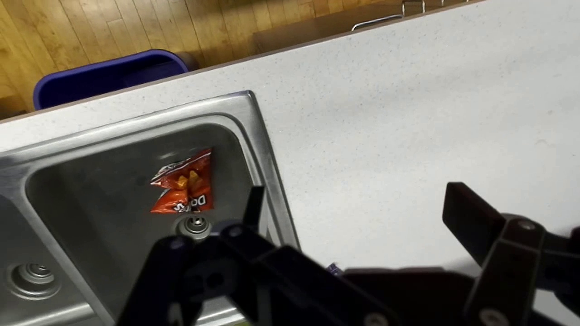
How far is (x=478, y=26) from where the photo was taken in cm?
54.0

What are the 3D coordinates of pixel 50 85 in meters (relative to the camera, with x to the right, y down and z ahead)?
(-0.600, -0.182, 0.820)

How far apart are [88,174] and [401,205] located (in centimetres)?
63.6

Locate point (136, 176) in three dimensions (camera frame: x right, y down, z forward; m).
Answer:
(-0.325, 0.035, 0.687)

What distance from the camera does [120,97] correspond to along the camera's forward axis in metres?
0.497

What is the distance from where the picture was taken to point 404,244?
0.721 m

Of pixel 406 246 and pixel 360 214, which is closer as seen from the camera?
pixel 360 214

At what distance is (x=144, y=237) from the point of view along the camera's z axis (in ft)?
2.469

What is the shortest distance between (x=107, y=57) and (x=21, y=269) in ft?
2.693

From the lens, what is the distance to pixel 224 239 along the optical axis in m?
0.109

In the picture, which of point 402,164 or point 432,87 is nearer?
point 432,87

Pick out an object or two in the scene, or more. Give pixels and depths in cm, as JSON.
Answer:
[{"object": "blue bin", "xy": [108, 77], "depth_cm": 94.5}, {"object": "packet", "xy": [201, 176], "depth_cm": 66.5}]

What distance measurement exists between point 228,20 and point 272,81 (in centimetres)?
86.6

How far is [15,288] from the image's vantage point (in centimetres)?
75.6

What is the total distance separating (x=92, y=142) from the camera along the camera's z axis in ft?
1.685

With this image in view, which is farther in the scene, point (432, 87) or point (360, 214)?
point (360, 214)

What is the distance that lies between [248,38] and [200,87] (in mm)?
866

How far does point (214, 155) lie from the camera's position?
69.3cm
